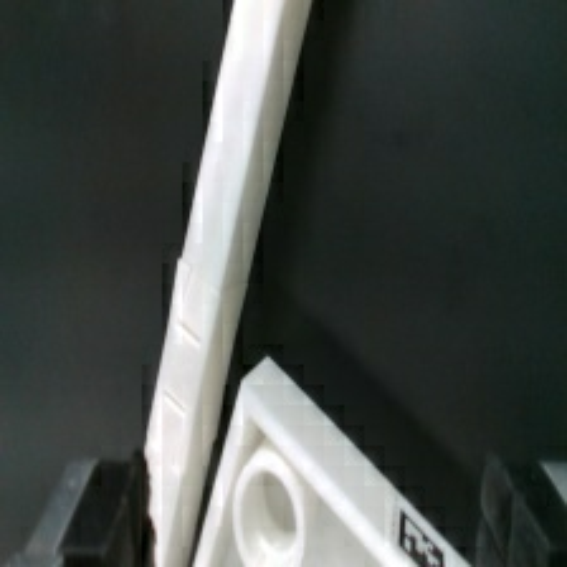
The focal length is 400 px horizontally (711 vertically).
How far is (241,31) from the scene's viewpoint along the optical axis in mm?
163

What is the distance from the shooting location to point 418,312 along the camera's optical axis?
0.578 ft

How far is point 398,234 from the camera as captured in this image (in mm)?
177

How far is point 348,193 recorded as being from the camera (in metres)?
0.183

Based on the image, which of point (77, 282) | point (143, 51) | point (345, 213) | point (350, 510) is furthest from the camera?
point (77, 282)

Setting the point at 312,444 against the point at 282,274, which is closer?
the point at 312,444

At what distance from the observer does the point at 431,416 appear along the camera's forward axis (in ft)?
0.579

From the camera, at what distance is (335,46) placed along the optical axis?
18.2 centimetres

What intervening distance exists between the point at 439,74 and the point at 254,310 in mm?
104

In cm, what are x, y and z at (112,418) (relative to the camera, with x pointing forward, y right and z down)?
(22.9, -10.0, 4.5)

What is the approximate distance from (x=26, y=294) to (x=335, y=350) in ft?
0.627

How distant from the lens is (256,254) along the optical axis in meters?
0.198

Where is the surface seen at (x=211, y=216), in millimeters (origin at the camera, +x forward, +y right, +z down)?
(171, -33, -15)

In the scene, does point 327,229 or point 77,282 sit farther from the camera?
point 77,282

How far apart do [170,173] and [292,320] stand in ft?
0.257

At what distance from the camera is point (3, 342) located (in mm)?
253

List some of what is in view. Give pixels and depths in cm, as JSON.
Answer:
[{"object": "slanted rail", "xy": [241, 229], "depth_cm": 17.7}, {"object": "round socket", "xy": [267, 494], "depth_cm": 18.3}]

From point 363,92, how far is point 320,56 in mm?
22
